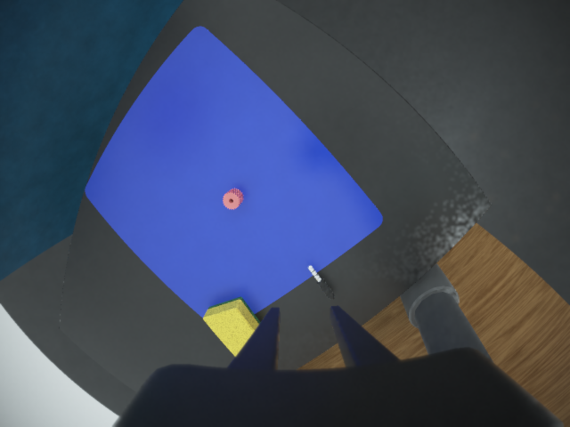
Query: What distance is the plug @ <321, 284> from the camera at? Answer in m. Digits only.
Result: 0.368
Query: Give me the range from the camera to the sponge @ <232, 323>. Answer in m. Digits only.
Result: 0.390
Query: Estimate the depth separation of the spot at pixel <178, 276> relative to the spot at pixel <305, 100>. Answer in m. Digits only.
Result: 0.111
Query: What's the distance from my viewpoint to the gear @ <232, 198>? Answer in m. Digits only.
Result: 0.331
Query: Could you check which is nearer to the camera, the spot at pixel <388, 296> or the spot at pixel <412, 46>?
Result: spot at pixel <388, 296>
